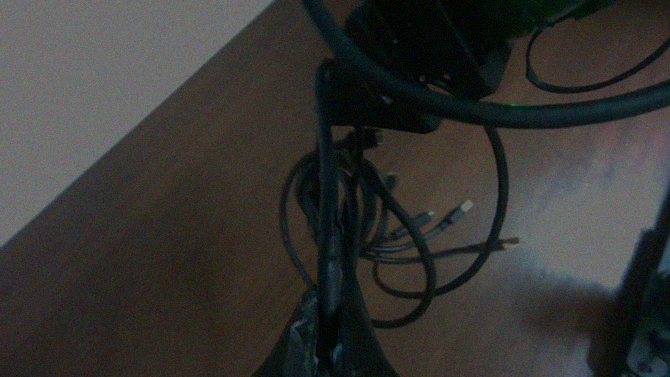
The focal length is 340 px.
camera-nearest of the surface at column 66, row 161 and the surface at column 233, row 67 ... the surface at column 66, row 161
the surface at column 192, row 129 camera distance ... 57.3 centimeters
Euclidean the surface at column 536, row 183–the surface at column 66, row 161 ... 70.3 centimeters
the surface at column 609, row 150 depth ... 48.7 centimeters
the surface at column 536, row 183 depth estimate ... 47.4 centimeters
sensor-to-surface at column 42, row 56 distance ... 43.2 centimeters
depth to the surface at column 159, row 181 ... 53.3 centimeters
